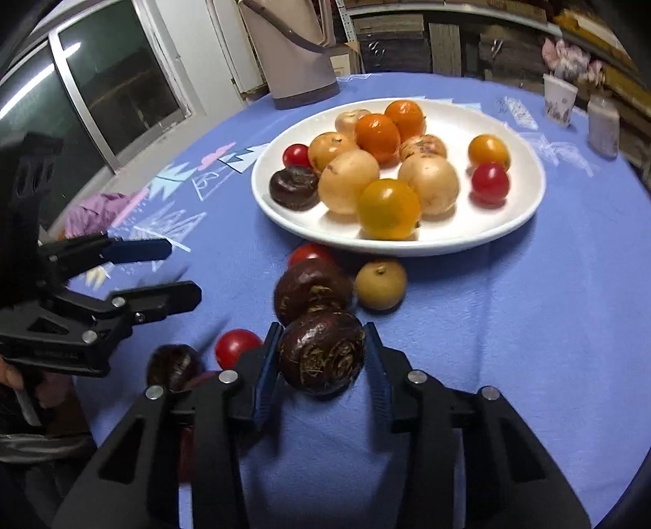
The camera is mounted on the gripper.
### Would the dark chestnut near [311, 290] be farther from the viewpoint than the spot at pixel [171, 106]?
No.

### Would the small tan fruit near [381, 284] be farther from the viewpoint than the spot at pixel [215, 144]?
No.

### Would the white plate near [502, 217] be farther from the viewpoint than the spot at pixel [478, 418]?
Yes.

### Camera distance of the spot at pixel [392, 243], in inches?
5 in.

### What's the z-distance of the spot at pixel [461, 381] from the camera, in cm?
10 cm.

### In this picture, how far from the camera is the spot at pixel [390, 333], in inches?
5 in.

